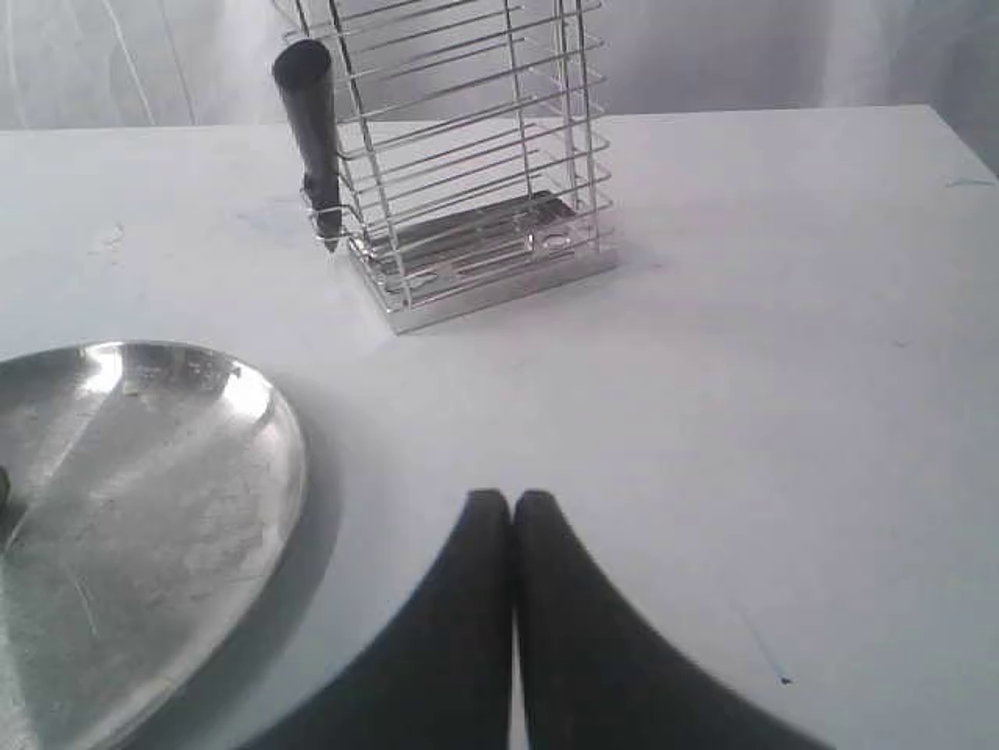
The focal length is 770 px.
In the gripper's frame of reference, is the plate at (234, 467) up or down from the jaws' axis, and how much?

Down 0.102 metres

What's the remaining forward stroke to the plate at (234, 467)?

0.212 metres

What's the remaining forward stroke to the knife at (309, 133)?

0.289 metres

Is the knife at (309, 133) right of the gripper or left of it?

Left

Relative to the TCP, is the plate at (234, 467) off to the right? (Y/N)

N

